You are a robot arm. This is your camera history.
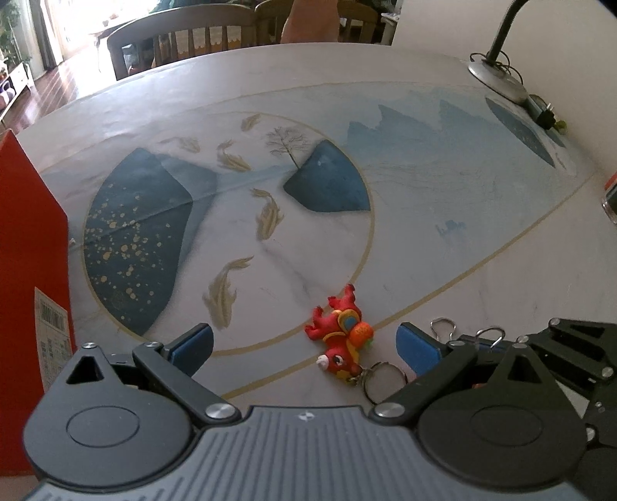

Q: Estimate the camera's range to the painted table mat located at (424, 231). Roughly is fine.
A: 22cm.
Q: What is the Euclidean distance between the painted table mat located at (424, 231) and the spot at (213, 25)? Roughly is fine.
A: 84cm.
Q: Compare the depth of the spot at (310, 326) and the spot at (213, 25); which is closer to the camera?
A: The spot at (310, 326).
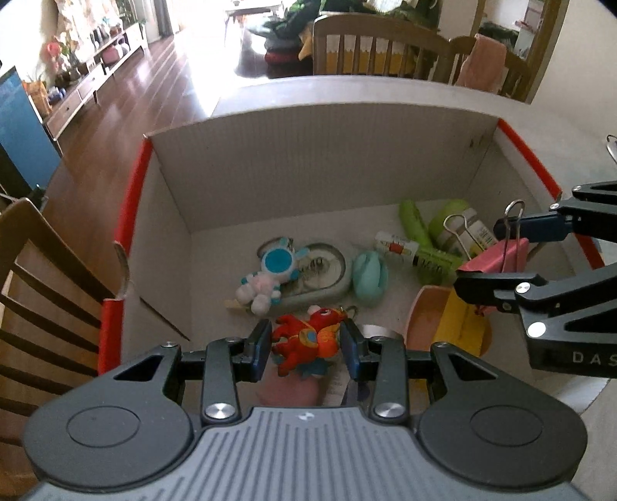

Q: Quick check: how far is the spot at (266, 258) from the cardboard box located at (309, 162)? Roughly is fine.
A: 8cm.
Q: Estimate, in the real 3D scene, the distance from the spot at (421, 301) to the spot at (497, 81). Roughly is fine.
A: 115cm.
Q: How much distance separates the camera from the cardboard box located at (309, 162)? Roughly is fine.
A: 21cm.
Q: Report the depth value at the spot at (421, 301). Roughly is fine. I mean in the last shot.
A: 19cm.
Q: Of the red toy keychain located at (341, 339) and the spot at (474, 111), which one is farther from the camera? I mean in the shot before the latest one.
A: The spot at (474, 111).
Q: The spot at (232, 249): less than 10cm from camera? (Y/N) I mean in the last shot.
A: N.
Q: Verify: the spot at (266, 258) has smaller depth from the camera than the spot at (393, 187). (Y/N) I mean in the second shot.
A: Y.
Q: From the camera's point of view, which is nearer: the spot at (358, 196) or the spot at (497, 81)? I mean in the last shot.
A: The spot at (358, 196).
